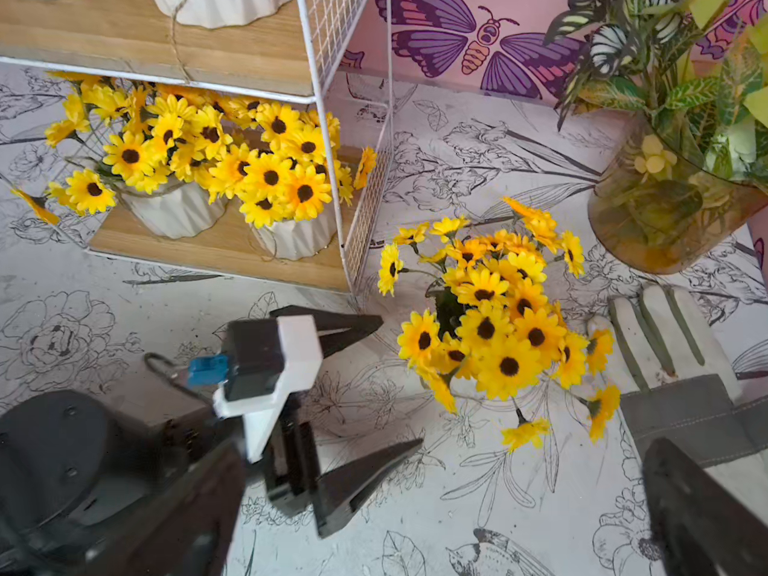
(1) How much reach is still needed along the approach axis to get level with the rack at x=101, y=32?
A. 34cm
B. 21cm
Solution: B
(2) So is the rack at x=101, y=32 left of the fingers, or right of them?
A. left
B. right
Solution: A
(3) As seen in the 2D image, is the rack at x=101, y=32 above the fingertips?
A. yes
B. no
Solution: A
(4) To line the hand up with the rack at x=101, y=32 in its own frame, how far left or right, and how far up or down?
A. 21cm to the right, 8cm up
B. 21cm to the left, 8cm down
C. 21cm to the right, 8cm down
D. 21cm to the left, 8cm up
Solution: D
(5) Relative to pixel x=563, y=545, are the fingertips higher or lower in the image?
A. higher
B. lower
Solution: A
